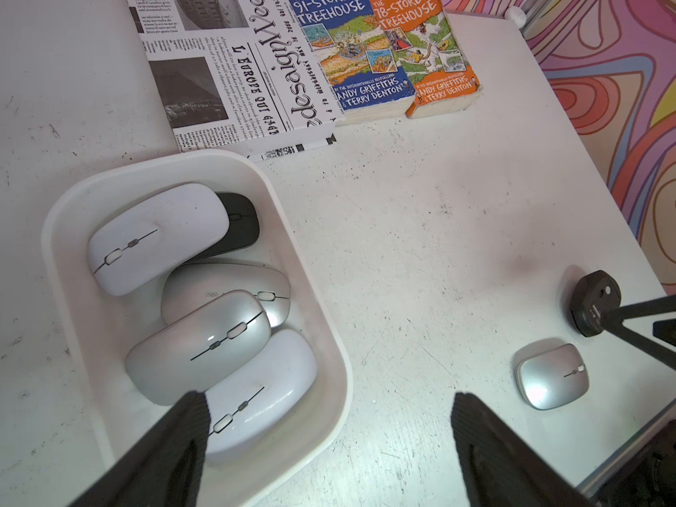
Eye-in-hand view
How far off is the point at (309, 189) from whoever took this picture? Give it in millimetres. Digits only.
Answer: 336
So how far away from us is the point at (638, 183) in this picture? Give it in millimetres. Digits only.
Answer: 538
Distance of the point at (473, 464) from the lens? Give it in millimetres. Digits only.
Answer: 87
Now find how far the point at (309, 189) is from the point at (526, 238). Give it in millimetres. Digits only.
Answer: 329
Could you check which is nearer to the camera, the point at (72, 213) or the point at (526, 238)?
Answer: point at (72, 213)
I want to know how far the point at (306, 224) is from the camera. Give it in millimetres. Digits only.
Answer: 323
